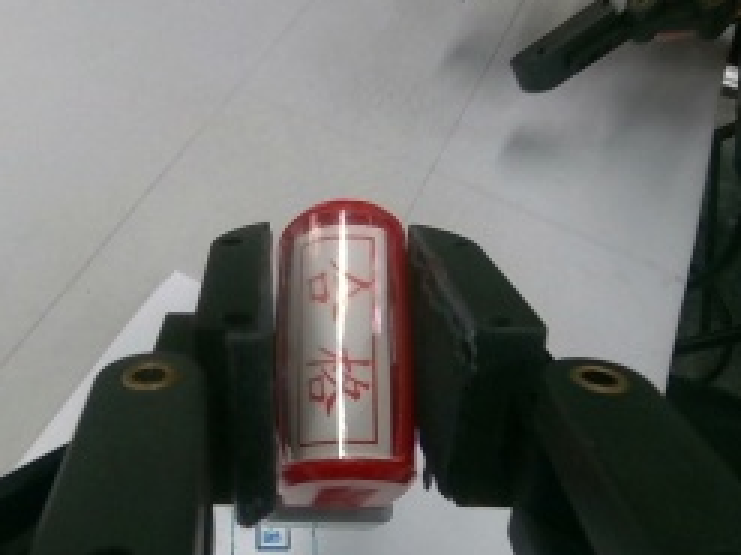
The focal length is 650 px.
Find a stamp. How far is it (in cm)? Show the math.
Pixel: (343, 343)
Opposite edges: (345, 202), (345, 511)
Span in pixels = 511 - 202 = 309 px
Real span: about 5.2 cm
Depth = focal length * real span / span in pixels = 650 * 5.2 / 309 = 10.9 cm
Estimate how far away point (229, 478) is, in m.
0.091
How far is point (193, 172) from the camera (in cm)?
25.3
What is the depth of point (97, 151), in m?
0.254
